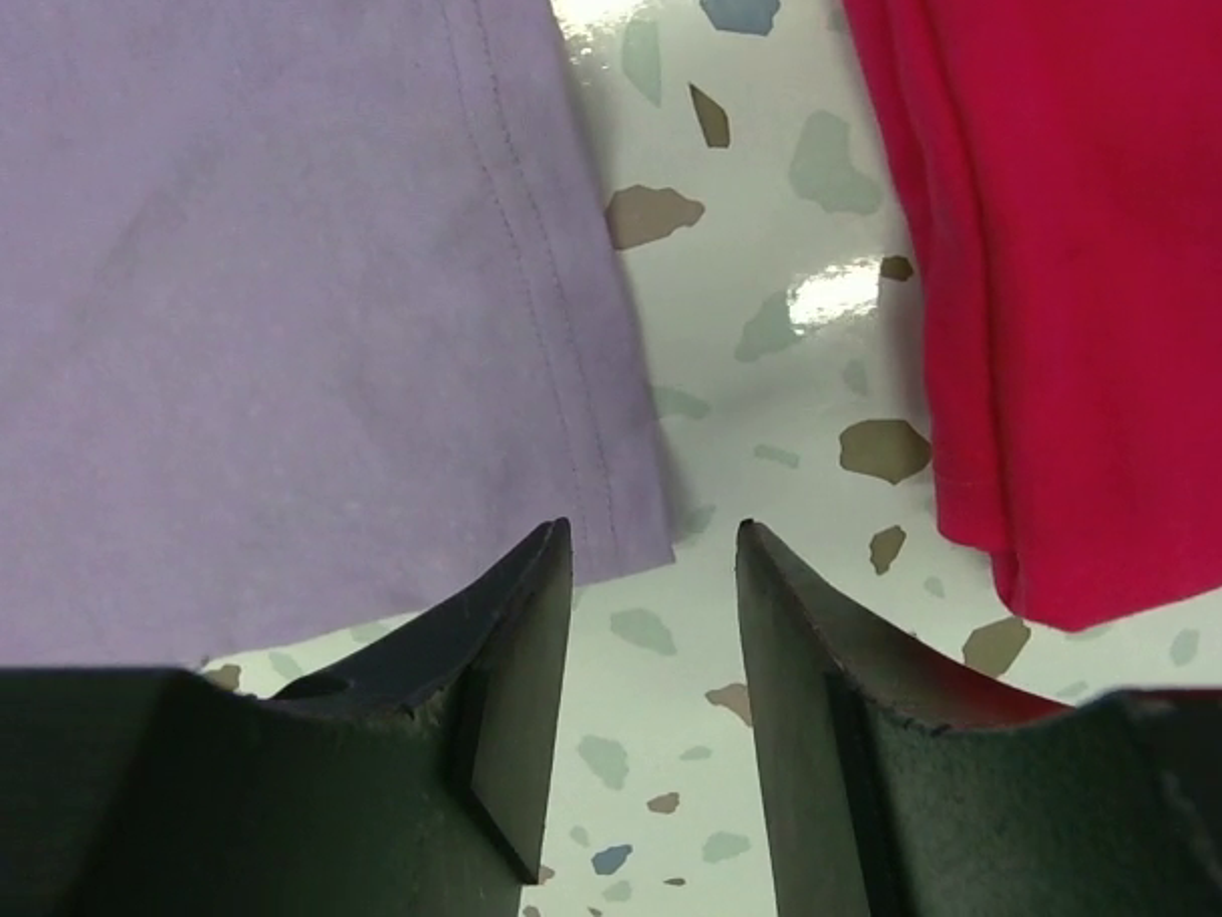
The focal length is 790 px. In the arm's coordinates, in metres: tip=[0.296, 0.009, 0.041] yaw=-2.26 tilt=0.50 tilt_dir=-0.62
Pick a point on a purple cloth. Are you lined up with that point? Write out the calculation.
Purple cloth: at (318, 334)
Spot straight below the gripper: (659, 468)
Offset right in the image ≈ -0.074 m
Offset up in the image ≈ 0.031 m
Image right, in the arm's axes = (cos(yaw), sin(yaw)) = (cos(-2.26), sin(-2.26)) = (-0.636, -0.772)
Image up, in the arm's axes = (-sin(yaw), cos(yaw)) = (0.772, -0.636)
Move = offset right × image right + offset up × image up = -0.074 × (-0.636, -0.772) + 0.031 × (0.772, -0.636) = (0.071, 0.037) m
Target = tip + move = (0.296, 0.009) + (0.071, 0.037) = (0.367, 0.046) m
Length of the move = √(0.071² + 0.037²) = 0.080 m
Lined up (within 0.02 m)? 0.080 ≥ 0.02, so no
